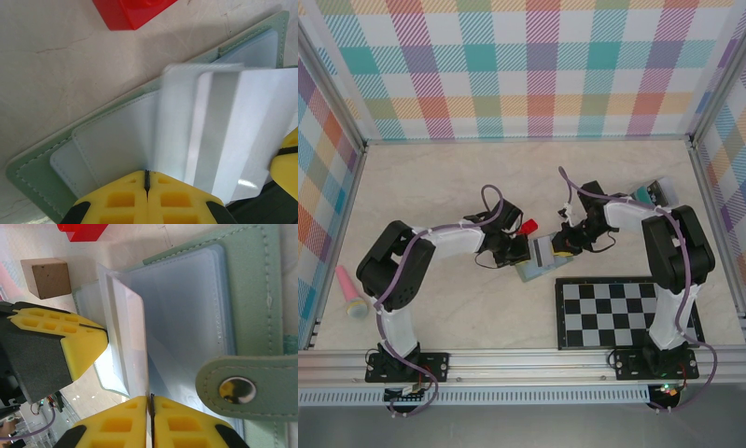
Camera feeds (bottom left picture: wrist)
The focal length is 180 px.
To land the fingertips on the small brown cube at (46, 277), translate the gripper 9 centimeters left, 5 centimeters up and 10 centimeters forward.
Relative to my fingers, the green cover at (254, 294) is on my right.
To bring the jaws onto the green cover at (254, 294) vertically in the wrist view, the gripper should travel 6 centimeters up.
